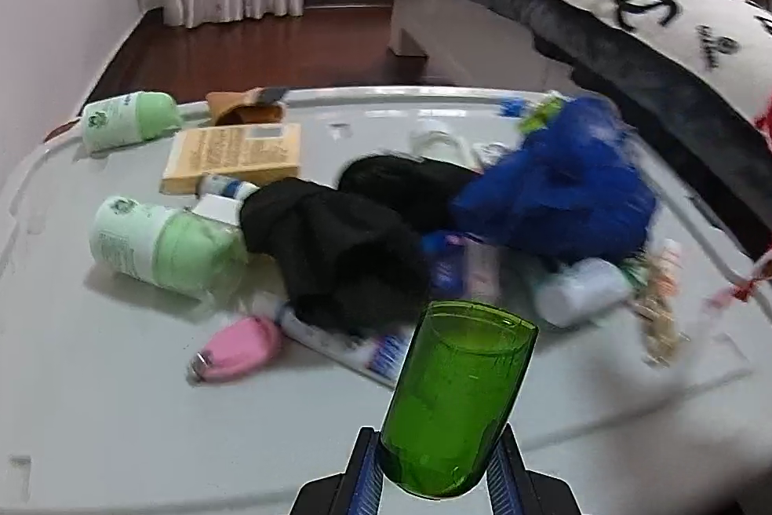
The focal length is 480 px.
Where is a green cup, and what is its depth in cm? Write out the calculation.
Position in the image: (471, 352)
Edges: (416, 495), (488, 306)
Span in the image = √((488 − 416)² + (495 − 306)²) = 202 px
Physical span ≈ 4.6 cm
Depth = focal length × physical span / span in the image = 480 × 4.6 / 202 = 10.9 cm
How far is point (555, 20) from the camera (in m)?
0.550
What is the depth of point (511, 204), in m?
0.235
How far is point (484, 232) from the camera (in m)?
0.249
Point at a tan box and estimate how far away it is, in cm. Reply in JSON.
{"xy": [261, 155], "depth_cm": 33.2}
